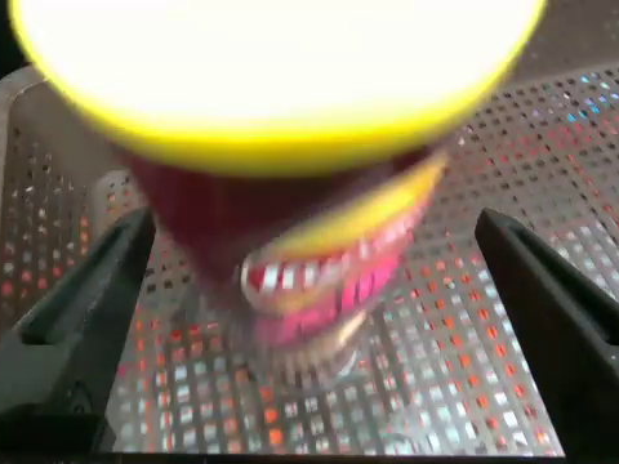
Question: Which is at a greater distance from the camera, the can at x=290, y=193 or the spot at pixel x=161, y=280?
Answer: the spot at pixel x=161, y=280

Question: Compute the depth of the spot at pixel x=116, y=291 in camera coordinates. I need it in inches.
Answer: 3.6 inches

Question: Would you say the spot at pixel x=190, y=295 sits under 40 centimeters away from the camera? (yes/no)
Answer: yes

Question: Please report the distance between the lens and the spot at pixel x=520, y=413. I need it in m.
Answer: 0.233 meters

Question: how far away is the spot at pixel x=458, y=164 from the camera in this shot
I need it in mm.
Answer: 305 millimeters

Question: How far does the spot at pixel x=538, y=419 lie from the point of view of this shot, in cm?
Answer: 23.2 centimeters

